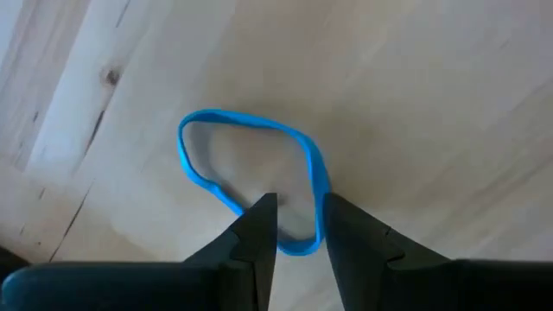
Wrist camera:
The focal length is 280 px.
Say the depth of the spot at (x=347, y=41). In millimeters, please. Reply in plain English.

Somewhere near 86 millimeters.

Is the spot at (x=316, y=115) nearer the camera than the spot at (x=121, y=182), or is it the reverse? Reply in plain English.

The spot at (x=316, y=115).

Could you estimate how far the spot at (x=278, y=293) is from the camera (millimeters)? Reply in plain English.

126 millimeters from the camera.

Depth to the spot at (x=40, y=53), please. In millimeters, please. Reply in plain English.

101 millimeters or so.

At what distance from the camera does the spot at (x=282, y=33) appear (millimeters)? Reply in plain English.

Estimated at 88 millimeters.

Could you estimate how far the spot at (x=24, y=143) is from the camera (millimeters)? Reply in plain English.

Maybe 115 millimeters.

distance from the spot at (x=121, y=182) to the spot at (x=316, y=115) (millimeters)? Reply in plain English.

I'd say 85 millimeters.

